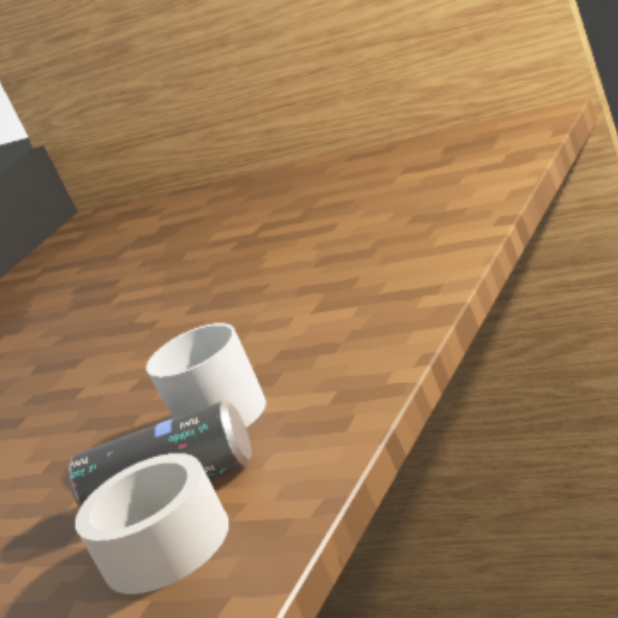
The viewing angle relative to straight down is 68 deg.
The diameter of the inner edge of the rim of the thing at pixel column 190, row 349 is 74 mm.
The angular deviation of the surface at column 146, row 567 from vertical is 0 deg.
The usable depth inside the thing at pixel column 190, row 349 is 65 mm.
